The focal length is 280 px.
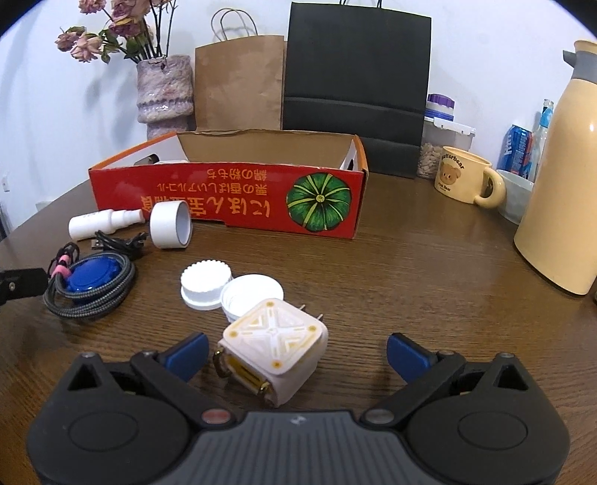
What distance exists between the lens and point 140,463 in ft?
0.118

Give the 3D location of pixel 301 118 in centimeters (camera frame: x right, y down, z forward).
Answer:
(0.2, -27.2, 45.0)

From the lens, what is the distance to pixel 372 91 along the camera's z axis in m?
0.399

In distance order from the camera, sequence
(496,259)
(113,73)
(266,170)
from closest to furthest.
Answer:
(266,170)
(496,259)
(113,73)

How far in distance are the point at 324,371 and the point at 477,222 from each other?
0.335m

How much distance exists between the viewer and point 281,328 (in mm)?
135

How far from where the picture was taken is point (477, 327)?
181mm

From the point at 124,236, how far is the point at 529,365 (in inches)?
15.90

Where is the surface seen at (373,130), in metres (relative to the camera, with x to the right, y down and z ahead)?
(0.131, -0.248, 0.439)

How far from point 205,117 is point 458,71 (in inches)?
22.57

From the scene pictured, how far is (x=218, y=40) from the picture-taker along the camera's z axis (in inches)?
17.86

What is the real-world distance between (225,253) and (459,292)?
0.698 ft

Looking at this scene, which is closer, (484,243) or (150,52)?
(484,243)

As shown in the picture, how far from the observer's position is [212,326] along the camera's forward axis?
0.175m

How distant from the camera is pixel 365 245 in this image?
267 mm

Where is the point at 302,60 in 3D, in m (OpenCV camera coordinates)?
(0.003, -0.366, 0.388)

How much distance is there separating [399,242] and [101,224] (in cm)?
32.9

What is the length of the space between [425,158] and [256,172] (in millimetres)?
378

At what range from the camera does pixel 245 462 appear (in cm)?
4.1

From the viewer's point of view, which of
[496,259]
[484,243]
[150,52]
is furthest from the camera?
[150,52]

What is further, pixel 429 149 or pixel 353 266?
pixel 429 149

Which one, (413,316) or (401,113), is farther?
(401,113)

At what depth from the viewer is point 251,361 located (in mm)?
120
